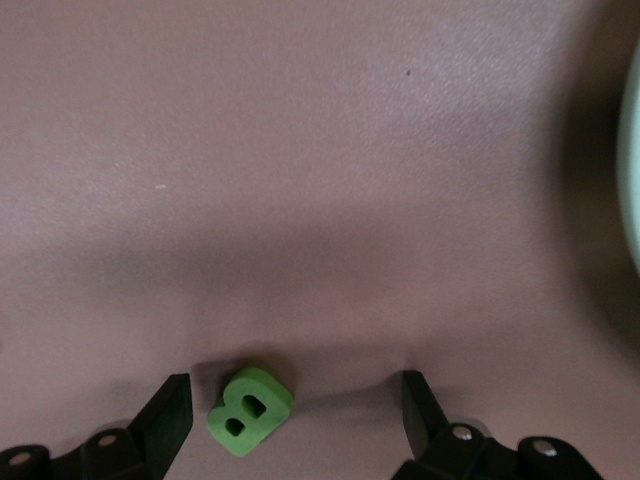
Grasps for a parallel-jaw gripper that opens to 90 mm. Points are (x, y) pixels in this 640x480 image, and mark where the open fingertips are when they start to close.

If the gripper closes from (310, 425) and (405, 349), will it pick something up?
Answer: No

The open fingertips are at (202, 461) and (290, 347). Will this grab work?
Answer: Yes

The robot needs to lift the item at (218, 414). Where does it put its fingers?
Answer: [[199, 369], [293, 444]]

